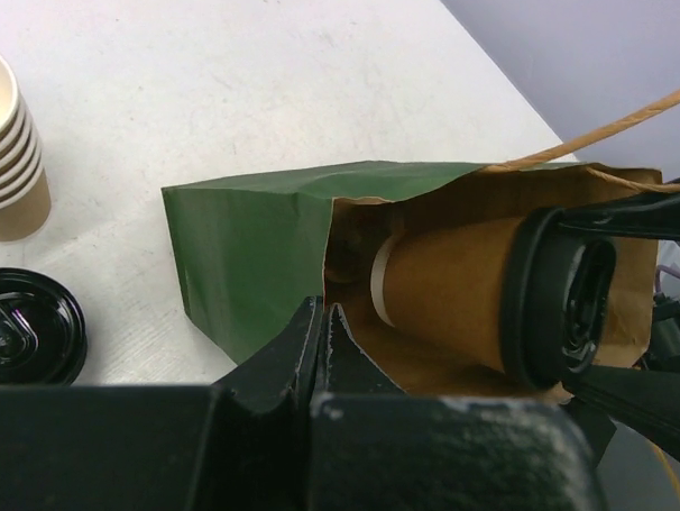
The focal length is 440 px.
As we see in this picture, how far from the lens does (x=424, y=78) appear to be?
61.1 centimetres

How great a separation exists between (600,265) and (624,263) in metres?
0.042

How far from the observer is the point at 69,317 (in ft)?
0.971

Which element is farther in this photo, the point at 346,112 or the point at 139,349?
the point at 346,112

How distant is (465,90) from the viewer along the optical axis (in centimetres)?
63.3

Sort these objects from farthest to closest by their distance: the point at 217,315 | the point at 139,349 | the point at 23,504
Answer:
the point at 139,349 → the point at 217,315 → the point at 23,504

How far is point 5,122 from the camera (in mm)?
243

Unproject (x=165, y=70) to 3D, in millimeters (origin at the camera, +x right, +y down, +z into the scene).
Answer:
(-187, -198, 469)

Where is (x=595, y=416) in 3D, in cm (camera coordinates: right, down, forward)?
(30.0, 18.9, 51.3)

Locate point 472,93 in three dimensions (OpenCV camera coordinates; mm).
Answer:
(192, -233, 637)

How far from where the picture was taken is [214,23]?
1.688 ft

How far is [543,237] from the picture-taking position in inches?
7.14

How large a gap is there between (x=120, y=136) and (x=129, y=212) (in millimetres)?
82

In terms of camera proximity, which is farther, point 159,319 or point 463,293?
point 159,319

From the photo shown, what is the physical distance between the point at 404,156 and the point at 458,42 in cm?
25.4

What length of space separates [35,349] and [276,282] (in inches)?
8.08

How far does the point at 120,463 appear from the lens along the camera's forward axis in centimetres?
3.0

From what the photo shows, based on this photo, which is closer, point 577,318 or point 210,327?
point 577,318

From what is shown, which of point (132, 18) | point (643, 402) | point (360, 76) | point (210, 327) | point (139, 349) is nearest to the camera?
point (643, 402)

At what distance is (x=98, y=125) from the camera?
1.385ft

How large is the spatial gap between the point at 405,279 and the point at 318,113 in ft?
1.123

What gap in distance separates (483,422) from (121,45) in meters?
0.544

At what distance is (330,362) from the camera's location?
3.55 inches
